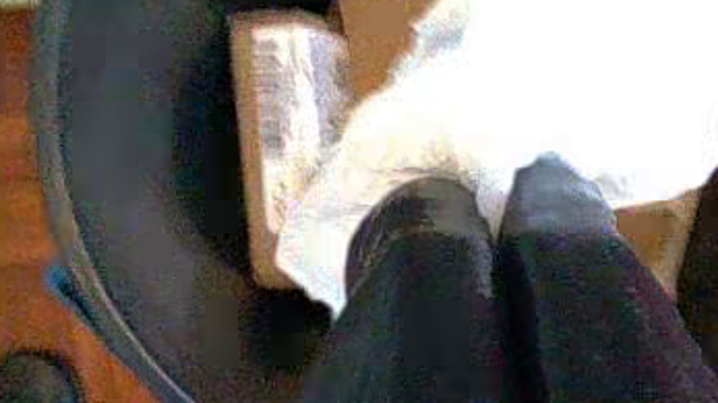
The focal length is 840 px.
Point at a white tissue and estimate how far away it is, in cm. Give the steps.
Pixel: (596, 38)
Edge pixels: (417, 37), (650, 202)
Size in the image = √((650 - 417)² + (202 - 37)²) = 286 px
Actual size ≈ 3.8 cm
Distance = focal length · actual size / size in the image = 840 · 3.8 / 286 = 11.2 cm
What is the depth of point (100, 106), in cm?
29.8
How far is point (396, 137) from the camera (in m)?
0.09
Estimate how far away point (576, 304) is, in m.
0.06
